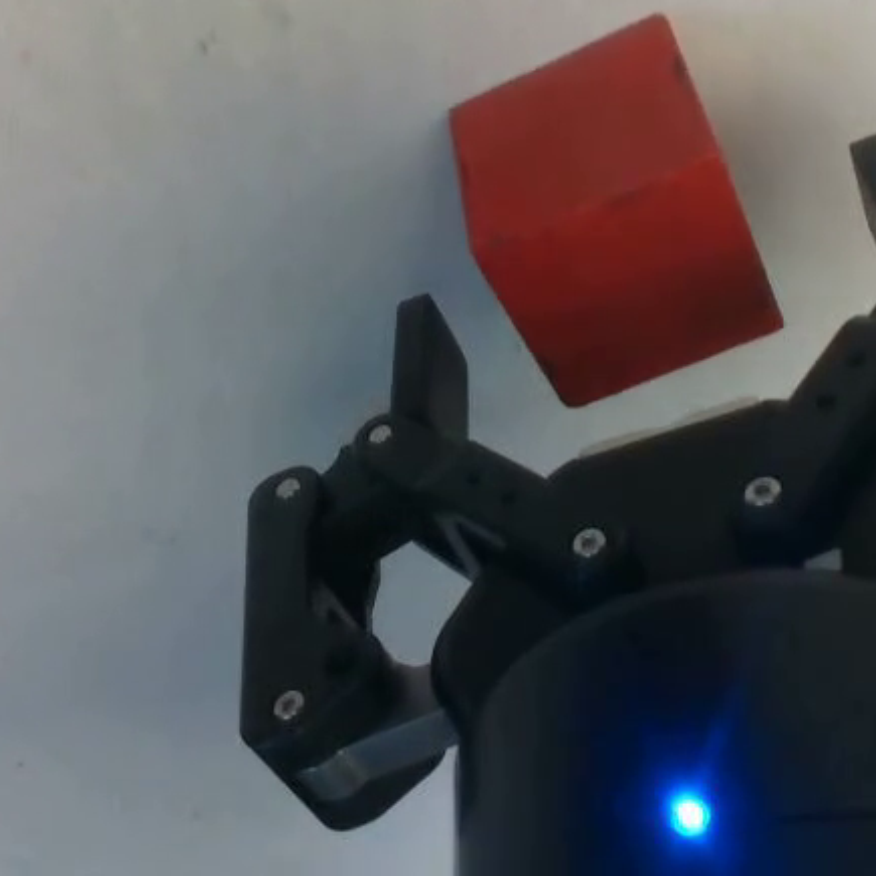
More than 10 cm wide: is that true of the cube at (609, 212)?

No

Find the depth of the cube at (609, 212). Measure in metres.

0.221 m

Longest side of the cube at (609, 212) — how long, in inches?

2.7 in

